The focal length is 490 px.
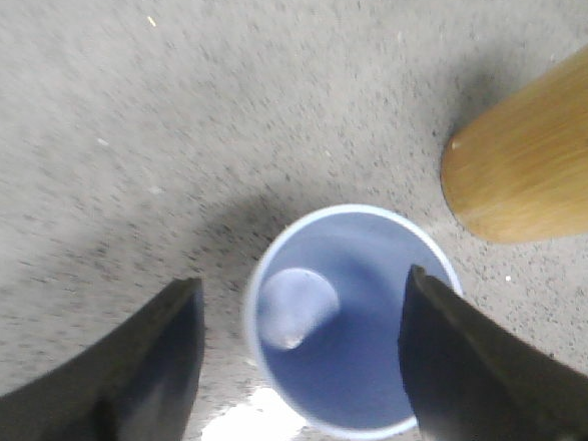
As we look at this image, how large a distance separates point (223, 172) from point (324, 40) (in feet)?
0.34

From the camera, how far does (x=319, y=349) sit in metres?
0.24

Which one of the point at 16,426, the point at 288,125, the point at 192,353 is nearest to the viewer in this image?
the point at 16,426

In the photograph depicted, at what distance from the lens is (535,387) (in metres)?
0.07

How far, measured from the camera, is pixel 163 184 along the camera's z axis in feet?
0.87

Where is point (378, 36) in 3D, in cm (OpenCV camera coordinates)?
(5.3, -11.7, 30.7)

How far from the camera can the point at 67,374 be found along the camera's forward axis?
7.7 cm

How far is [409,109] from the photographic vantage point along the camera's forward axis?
303mm

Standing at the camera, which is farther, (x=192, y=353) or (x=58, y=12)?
(x=58, y=12)

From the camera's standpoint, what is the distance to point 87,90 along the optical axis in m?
0.27

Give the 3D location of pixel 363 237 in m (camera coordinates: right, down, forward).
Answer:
(0.028, 0.007, 0.201)

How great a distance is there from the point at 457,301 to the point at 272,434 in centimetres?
18.6

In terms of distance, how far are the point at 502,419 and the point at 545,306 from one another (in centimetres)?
25.8

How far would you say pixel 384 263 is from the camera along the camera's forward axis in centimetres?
20.8

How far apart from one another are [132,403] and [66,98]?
0.747 feet

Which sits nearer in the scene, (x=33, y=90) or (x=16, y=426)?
(x=16, y=426)

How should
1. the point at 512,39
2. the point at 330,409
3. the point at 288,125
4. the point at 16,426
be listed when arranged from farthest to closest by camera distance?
1. the point at 512,39
2. the point at 288,125
3. the point at 330,409
4. the point at 16,426

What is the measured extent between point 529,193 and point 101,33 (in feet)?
0.78

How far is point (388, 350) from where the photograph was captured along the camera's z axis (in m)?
0.20

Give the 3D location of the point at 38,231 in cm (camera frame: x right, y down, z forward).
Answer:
(-12.7, 0.5, 25.0)

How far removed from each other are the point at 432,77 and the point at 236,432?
0.24 m

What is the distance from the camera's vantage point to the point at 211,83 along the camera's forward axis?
0.28 m

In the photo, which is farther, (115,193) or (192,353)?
(115,193)
